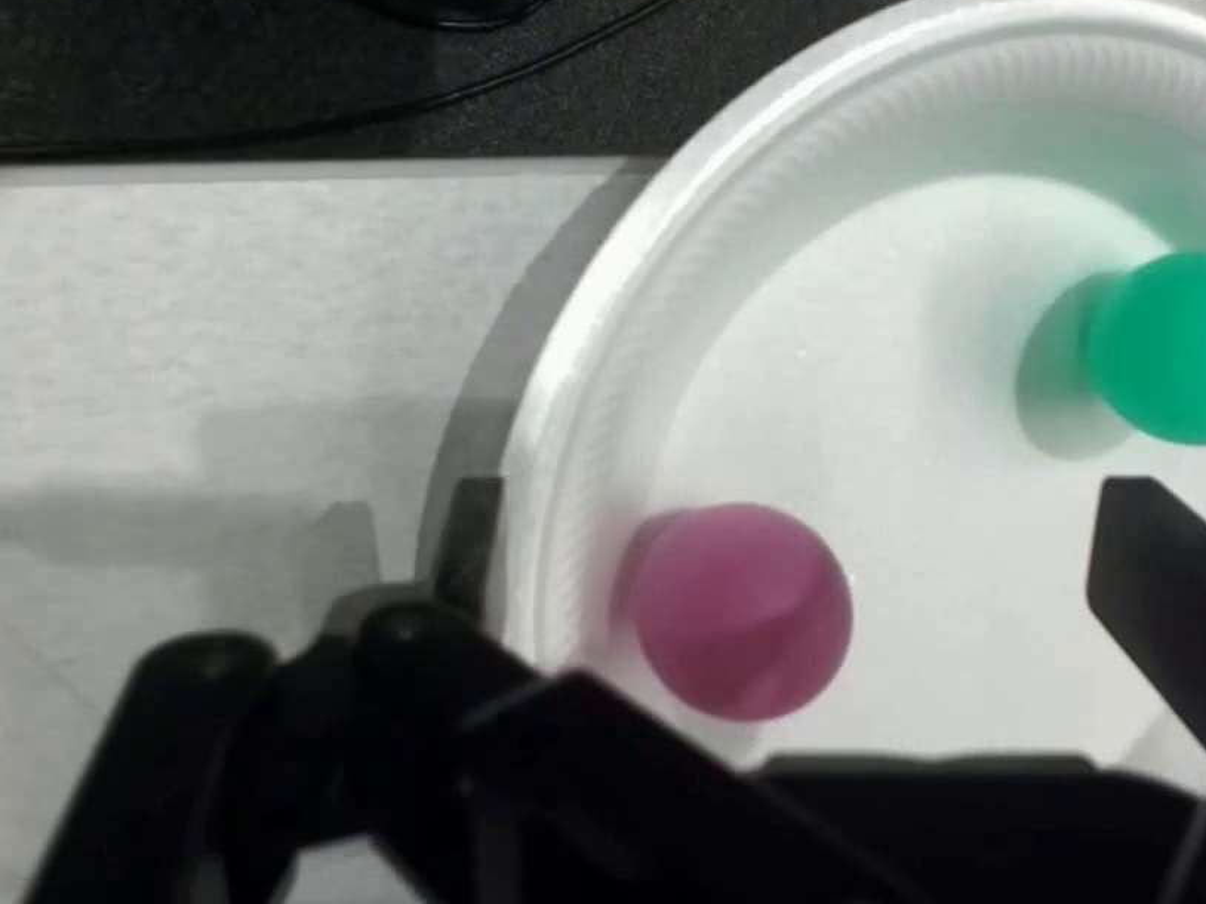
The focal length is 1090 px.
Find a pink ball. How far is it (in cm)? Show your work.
Position in the image: (745, 612)
Endpoints: (733, 504), (733, 722)
Size in pixels = 722 - 504 = 218 px
Physical size ≈ 3.9 cm
Depth = focal length · physical size / size in pixels = 1090 · 3.9 / 218 = 19.5 cm
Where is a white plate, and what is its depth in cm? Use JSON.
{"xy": [905, 430], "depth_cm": 23.0}
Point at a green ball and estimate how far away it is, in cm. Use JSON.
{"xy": [1203, 347], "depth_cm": 20.6}
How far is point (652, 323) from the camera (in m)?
0.193
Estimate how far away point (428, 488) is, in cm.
20.4
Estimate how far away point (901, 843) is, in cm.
8.7
